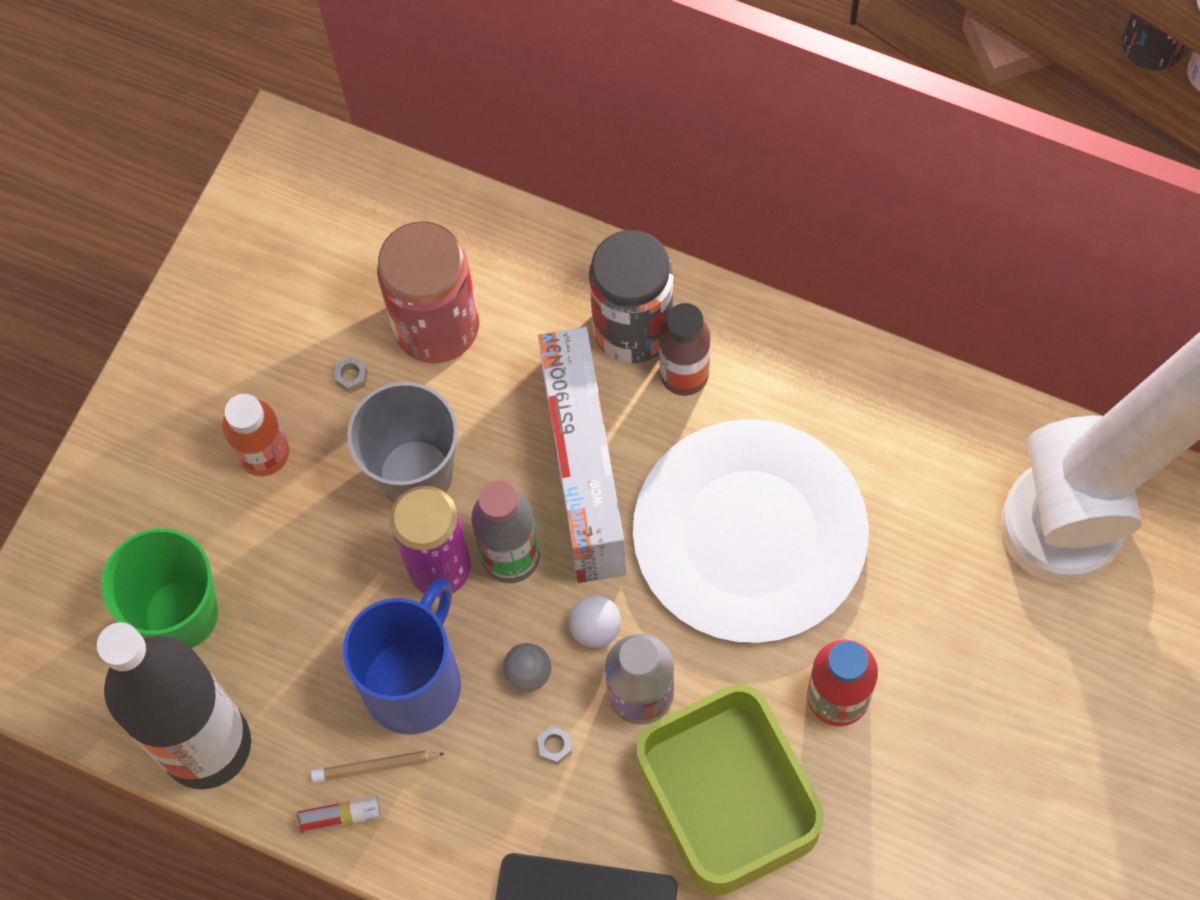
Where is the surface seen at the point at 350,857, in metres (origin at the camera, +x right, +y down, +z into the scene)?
(-0.200, 0.326, 1.772)

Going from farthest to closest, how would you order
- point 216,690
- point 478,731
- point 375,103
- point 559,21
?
point 375,103 > point 559,21 > point 478,731 > point 216,690

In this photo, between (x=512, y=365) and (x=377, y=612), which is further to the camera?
(x=512, y=365)

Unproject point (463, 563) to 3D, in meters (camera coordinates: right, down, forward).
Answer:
(-0.111, 0.093, 1.808)

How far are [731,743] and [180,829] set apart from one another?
111.8 cm

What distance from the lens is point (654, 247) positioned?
181.0 centimetres

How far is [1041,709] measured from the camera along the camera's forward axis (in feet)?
5.89

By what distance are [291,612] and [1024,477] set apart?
0.62 m

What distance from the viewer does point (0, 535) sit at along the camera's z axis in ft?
9.31

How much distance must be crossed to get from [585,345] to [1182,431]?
0.50m

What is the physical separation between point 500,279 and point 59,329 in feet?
3.85

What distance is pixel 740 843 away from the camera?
69.42 inches

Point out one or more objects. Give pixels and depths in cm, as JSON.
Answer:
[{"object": "cup", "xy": [161, 586], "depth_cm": 185.1}, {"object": "battery", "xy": [338, 814], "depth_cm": 176.6}]

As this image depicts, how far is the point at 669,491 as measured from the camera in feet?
6.11

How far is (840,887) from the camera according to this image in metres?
1.75

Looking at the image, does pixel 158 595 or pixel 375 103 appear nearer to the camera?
pixel 158 595

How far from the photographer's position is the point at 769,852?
1760mm

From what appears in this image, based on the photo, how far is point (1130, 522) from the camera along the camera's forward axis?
1.72m
